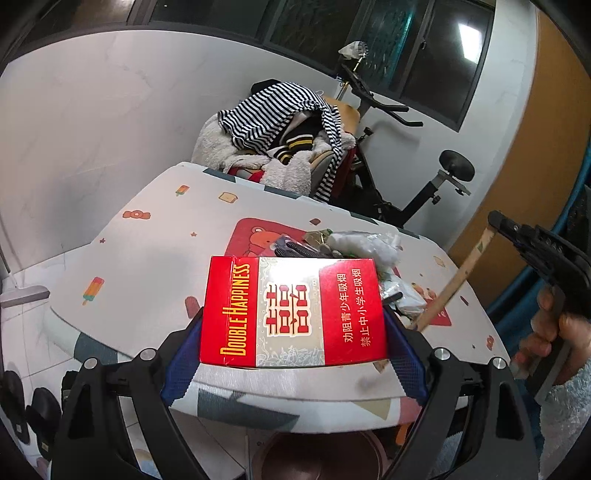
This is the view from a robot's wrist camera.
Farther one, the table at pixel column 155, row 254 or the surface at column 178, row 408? The table at pixel column 155, row 254.
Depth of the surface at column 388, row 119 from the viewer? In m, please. 1.245 m.
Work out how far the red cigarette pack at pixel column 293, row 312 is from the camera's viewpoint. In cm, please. 10.0 cm.
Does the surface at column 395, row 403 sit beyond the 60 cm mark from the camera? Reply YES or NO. NO.
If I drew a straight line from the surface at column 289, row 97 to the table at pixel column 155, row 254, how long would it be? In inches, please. 31.9 in.
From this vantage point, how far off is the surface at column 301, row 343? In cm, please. 9.3 cm.
